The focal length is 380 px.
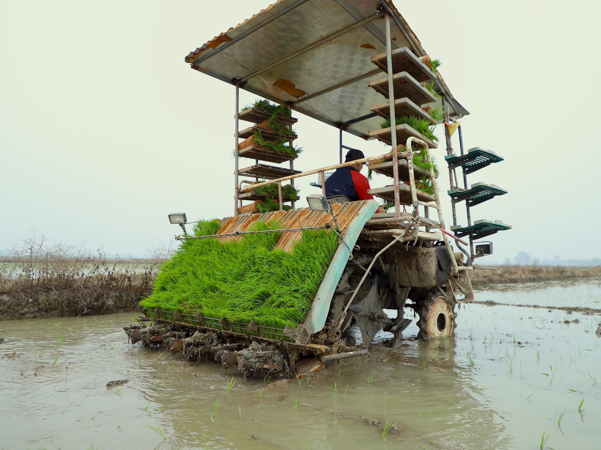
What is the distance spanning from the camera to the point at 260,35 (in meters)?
5.67

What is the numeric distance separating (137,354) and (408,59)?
528 cm

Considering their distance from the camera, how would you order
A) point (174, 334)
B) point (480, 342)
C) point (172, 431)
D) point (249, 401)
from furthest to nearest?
point (480, 342), point (174, 334), point (249, 401), point (172, 431)

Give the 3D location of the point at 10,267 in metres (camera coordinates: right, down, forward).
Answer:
(-6.85, 1.00, 8.97)

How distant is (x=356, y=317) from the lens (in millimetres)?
4613

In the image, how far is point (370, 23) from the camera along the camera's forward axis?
5374 mm

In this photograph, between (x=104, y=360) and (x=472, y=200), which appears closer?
(x=104, y=360)

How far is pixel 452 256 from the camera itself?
5735mm

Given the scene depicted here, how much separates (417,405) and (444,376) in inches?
45.3

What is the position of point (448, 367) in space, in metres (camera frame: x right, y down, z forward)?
(1.84, 1.77, 4.77)

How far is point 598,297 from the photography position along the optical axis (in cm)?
1345

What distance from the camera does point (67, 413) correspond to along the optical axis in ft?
9.65

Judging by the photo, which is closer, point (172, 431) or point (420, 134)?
point (172, 431)

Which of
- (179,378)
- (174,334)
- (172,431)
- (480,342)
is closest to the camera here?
(172,431)

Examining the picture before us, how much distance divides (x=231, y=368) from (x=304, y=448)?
2.03 metres

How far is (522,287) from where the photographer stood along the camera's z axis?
18.5 meters

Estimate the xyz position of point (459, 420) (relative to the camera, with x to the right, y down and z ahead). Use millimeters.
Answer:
(1261, 1556, 3053)

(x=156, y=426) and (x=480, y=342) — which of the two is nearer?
(x=156, y=426)

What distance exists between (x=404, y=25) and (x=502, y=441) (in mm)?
4995

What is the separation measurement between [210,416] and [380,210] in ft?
11.4

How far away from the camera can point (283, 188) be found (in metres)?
7.07

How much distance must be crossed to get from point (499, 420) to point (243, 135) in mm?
5742

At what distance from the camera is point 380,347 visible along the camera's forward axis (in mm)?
5853
